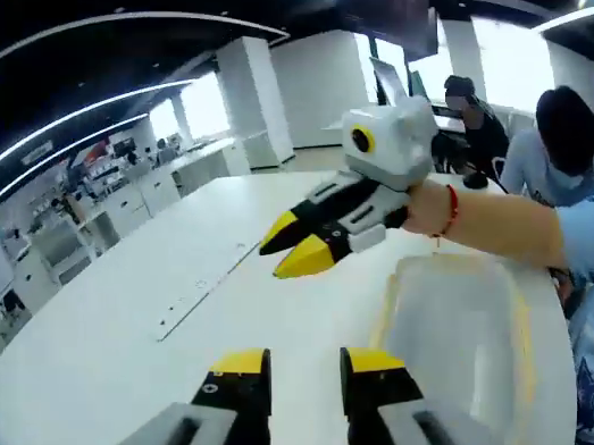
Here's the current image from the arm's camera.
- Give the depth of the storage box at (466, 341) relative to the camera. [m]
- ~0.199 m.
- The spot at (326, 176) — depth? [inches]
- ~31.4 in.
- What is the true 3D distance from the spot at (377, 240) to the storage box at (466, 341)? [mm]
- ~175 mm.
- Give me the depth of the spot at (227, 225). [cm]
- ~60.9 cm.
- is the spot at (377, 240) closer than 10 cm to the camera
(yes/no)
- No.
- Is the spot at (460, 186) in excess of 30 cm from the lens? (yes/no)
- Yes.
